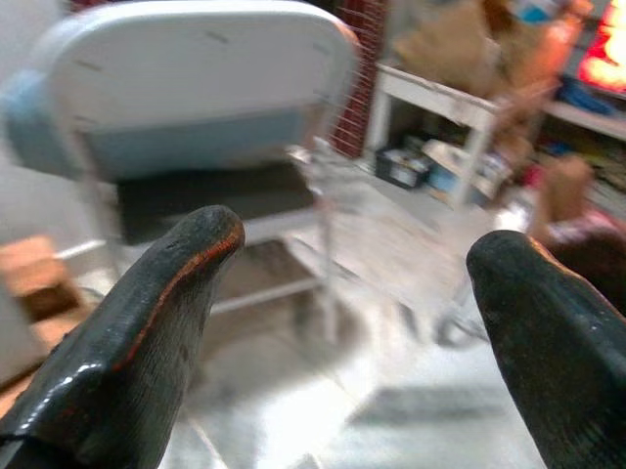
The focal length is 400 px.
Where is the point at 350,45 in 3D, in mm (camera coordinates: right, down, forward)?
(61, -266, 561)

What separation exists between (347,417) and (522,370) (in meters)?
0.844

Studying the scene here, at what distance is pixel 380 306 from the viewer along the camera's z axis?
1072 millimetres

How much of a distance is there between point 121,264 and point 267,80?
38.9 centimetres

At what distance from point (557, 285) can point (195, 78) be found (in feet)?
1.743

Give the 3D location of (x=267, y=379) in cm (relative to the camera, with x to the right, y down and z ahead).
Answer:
(-9.3, 33.7, 89.2)

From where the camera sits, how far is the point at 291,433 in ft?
2.650

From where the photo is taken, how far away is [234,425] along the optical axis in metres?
0.817

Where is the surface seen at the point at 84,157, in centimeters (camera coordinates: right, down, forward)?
(-33.1, -10.9, 58.3)

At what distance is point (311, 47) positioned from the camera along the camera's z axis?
0.537m

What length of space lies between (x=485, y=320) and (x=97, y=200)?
66.6 cm

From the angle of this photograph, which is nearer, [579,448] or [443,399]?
[579,448]

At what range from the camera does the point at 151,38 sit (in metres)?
0.450

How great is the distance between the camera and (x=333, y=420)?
83.1 centimetres

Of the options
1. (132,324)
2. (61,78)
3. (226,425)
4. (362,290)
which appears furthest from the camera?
(362,290)

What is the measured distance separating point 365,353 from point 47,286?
0.729 m

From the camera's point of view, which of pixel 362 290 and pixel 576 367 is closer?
pixel 576 367

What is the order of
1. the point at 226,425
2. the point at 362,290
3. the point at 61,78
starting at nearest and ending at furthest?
the point at 61,78, the point at 226,425, the point at 362,290

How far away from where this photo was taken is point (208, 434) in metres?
0.804

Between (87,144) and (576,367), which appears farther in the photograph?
(87,144)

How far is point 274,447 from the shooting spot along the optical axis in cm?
78.8

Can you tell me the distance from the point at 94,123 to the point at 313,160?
16.40 inches

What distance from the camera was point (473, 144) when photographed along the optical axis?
132.0 centimetres
